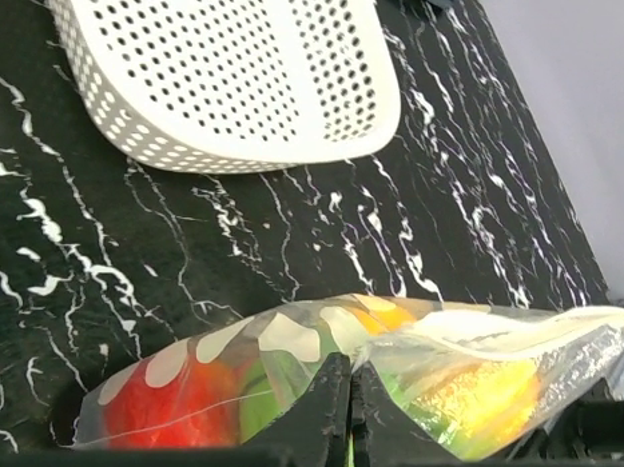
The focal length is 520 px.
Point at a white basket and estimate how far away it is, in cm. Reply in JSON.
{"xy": [207, 72], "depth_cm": 40.6}
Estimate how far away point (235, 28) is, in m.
0.430
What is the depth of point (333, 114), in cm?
45.1
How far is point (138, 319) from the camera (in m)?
0.328
